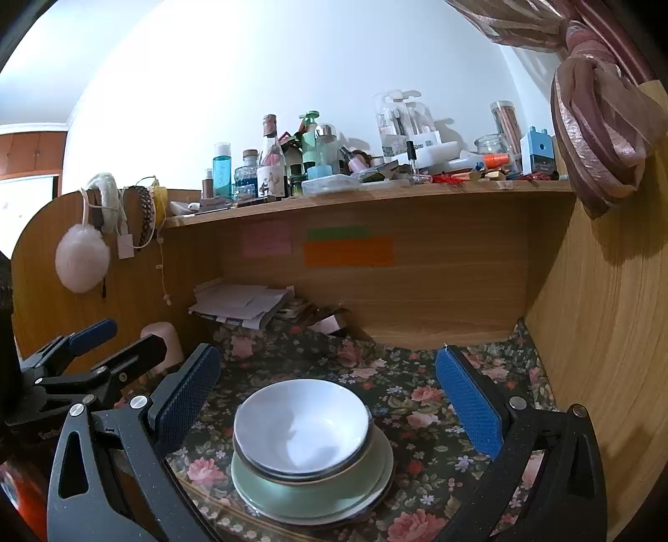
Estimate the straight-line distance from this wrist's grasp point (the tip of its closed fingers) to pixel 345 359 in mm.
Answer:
437

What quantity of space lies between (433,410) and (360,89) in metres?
0.68

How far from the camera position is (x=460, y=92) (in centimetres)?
41.6

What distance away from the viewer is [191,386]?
0.08 meters

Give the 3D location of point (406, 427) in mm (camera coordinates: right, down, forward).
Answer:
(118, 224, 324)

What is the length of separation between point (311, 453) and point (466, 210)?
513mm

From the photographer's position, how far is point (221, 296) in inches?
23.36

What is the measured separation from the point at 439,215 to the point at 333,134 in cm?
26.8

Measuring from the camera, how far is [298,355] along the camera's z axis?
530mm

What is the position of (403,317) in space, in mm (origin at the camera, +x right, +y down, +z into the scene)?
(177, 92, 567)

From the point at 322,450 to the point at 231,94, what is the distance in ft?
2.85

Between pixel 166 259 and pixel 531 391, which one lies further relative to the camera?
pixel 166 259

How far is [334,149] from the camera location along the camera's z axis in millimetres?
440

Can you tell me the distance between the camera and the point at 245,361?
1.764 ft

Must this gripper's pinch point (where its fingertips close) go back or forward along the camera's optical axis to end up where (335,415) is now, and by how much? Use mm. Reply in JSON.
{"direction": "forward", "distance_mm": 159}

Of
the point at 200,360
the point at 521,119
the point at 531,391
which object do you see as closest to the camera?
the point at 200,360

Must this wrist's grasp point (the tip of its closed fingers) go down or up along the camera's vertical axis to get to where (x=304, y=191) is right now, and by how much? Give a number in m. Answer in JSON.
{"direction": "up", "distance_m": 0.153}

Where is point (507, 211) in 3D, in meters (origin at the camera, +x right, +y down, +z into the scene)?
(0.385, -0.139, 0.437)

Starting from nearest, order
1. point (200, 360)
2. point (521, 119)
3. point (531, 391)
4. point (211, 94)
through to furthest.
point (200, 360)
point (531, 391)
point (521, 119)
point (211, 94)

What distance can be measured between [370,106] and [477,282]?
1.534 ft

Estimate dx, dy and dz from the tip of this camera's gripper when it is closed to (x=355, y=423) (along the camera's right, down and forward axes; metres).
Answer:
(0.031, 0.131, 0.130)

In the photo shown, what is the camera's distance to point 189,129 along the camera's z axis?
26.16 inches

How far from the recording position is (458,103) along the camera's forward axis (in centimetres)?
42.6

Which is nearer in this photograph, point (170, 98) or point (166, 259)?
point (166, 259)

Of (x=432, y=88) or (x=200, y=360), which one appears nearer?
(x=200, y=360)

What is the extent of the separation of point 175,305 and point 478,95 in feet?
2.82

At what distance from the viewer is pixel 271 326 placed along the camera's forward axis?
523mm
